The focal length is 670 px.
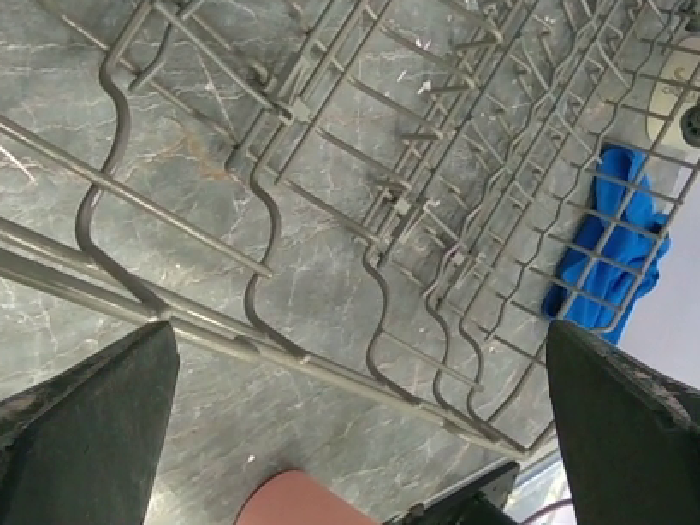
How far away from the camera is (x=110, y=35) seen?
232 mm

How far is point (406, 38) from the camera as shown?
327mm

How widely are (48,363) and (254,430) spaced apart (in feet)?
0.466

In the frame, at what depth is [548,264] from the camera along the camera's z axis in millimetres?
582

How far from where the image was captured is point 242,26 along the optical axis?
0.875ft

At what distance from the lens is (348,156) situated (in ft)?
1.124

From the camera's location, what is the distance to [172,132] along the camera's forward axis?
10.43 inches

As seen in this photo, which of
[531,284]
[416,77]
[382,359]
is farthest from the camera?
[531,284]

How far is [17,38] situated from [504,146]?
1.026 feet

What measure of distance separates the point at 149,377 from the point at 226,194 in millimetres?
175

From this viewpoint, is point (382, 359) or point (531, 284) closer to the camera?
point (382, 359)

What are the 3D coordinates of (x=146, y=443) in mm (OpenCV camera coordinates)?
(-39, 35, 129)

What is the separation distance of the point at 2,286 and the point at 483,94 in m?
0.271

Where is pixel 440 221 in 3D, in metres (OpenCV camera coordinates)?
(0.057, -0.026, 0.419)

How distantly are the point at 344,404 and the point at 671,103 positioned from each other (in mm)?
398

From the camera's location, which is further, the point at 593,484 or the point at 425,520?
the point at 425,520

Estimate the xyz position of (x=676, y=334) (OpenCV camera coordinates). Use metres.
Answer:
(0.399, 0.088, 0.803)

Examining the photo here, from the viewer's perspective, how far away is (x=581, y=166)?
505mm

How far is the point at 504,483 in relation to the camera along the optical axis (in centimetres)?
71.2

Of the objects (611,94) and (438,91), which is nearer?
(438,91)

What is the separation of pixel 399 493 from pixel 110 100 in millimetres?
424

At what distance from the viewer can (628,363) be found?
0.113 meters

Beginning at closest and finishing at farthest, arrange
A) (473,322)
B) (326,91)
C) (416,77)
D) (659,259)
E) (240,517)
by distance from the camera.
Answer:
(326,91), (416,77), (240,517), (473,322), (659,259)
